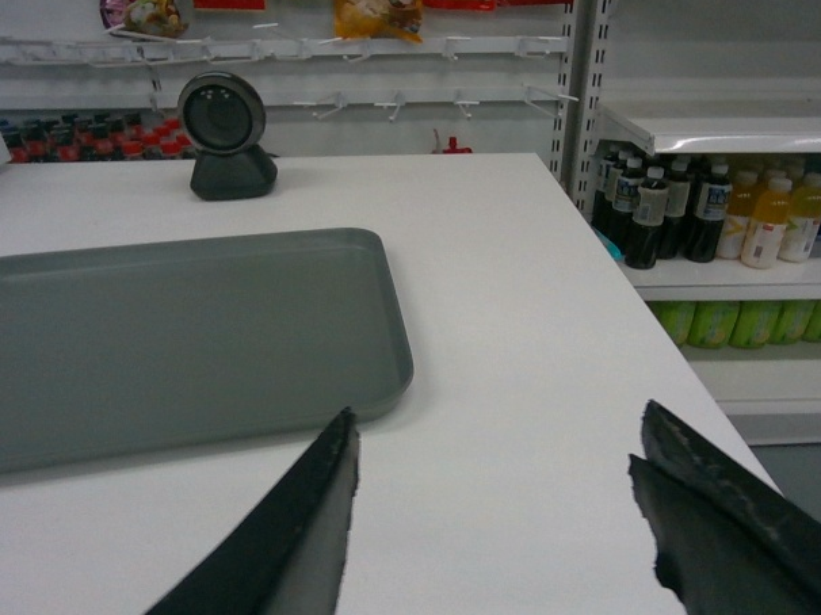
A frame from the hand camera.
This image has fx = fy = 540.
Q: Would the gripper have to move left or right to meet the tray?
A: Easy: left.
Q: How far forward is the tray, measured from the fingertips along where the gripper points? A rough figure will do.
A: About 25 centimeters along the axis.
